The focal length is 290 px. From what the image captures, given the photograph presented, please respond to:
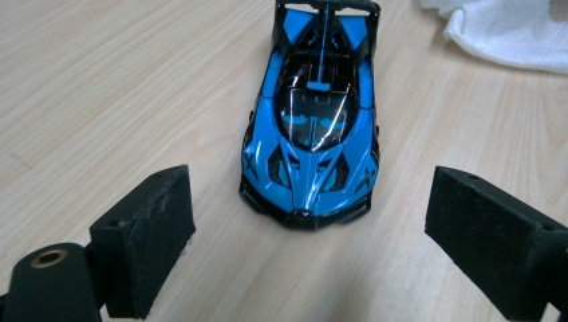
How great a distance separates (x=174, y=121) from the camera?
0.589ft

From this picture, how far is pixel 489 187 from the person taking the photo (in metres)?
0.077

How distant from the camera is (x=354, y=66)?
0.165 m

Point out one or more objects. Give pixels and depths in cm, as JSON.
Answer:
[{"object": "toy car", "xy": [311, 114], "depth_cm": 15.0}, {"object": "counter", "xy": [101, 81], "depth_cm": 19.7}]

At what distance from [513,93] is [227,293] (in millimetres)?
218

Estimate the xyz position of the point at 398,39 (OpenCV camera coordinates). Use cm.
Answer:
(8.7, -9.3, 22.1)

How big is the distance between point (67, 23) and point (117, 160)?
0.488ft

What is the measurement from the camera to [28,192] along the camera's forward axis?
0.155m

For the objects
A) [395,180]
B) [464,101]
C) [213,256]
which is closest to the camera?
[213,256]

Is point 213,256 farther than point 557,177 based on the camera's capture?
No

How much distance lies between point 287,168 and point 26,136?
0.530ft

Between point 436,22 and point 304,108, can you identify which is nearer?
point 304,108

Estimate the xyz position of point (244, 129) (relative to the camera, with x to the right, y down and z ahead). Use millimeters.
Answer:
(-24, -19, 177)

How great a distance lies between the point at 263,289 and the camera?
0.430 ft

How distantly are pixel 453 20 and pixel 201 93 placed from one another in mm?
182

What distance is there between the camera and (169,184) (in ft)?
0.265

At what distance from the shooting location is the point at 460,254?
0.269ft

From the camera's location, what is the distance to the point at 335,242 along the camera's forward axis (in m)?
0.142
